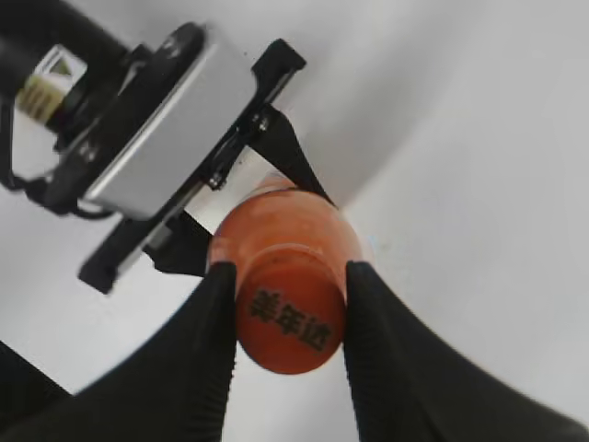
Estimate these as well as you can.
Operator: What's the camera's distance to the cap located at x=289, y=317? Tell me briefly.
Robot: Somewhere near 4.4 inches.
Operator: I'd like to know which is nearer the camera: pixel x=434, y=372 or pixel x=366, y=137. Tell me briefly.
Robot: Should be pixel x=434, y=372.
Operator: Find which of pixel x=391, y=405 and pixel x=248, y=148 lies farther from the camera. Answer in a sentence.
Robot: I'd go with pixel x=248, y=148.
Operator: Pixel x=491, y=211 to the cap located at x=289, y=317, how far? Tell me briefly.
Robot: Straight line: 11.5 inches.
